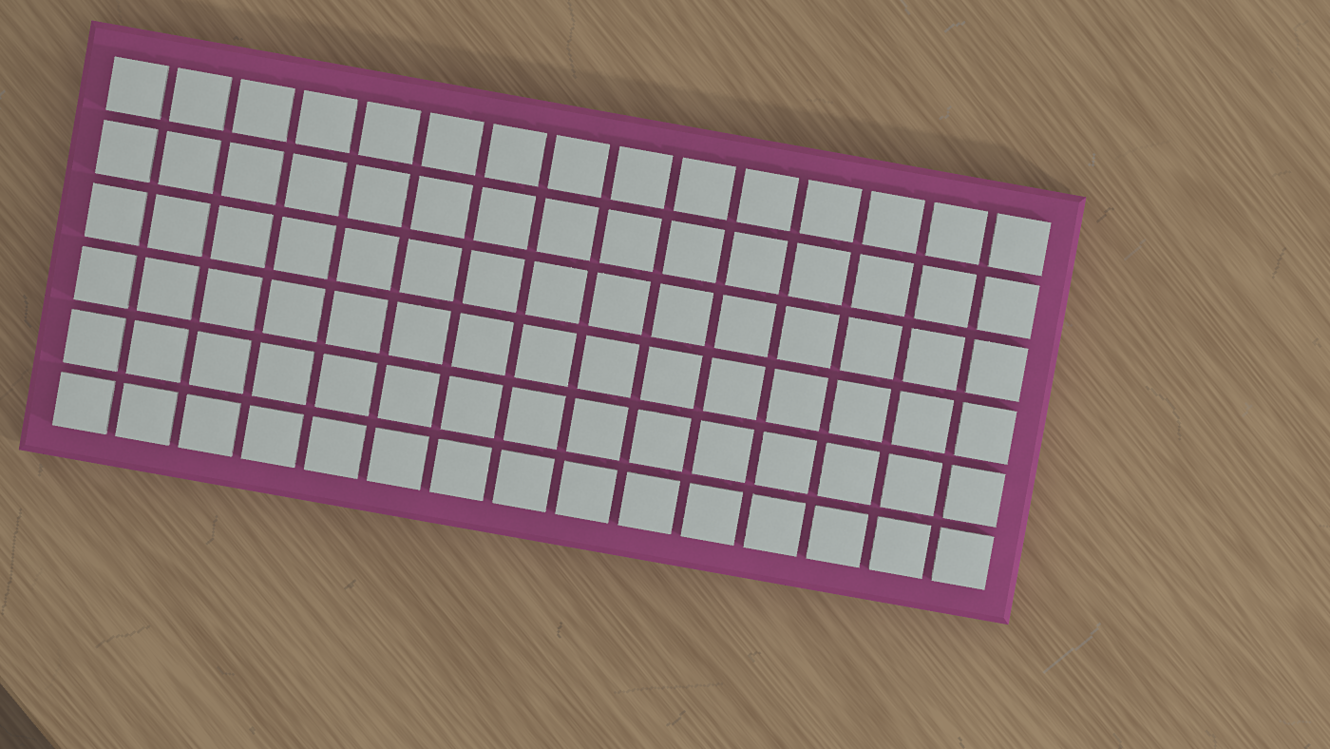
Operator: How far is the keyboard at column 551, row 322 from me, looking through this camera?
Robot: approx. 101.8 centimeters
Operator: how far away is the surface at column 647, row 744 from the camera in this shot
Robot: approx. 103.7 centimeters
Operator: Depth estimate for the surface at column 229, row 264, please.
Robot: approx. 101.7 centimeters
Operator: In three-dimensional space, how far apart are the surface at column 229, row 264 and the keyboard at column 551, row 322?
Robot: approx. 9.7 centimeters
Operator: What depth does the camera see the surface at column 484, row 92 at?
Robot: approx. 101.6 centimeters
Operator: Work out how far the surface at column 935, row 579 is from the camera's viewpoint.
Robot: approx. 101.8 centimeters
